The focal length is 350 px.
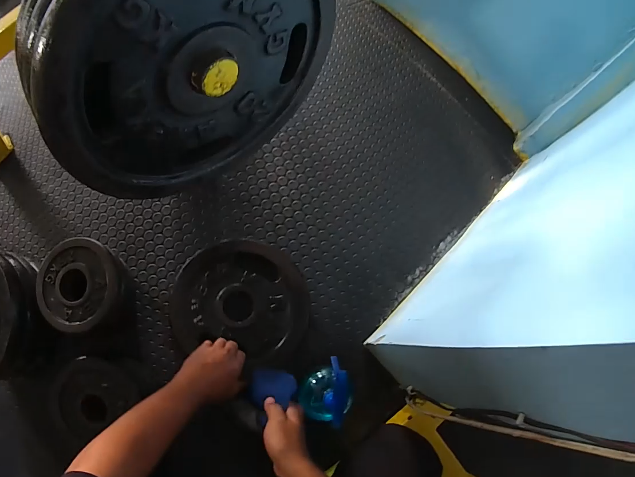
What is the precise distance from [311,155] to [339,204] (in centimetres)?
11.7

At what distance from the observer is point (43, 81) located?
0.625 feet

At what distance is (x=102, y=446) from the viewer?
25.1 centimetres

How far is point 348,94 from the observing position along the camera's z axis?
780mm

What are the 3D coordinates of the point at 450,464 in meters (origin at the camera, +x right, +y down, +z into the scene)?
(0.275, 0.415, 0.541)

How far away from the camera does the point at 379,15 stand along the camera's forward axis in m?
0.88

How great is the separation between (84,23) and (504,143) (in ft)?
3.11

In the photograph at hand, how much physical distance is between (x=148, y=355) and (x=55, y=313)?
195 millimetres

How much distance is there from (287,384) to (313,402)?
7.3cm

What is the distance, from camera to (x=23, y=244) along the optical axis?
56.6 centimetres

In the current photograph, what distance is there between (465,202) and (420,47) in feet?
1.53

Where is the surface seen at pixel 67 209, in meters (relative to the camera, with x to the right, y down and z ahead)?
(-0.513, -0.074, 0.600)

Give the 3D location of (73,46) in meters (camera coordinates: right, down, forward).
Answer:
(-0.172, -0.152, 0.188)

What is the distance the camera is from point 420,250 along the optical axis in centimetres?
71.1

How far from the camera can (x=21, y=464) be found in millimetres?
459

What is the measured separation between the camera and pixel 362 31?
2.781ft

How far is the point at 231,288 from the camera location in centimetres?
58.6
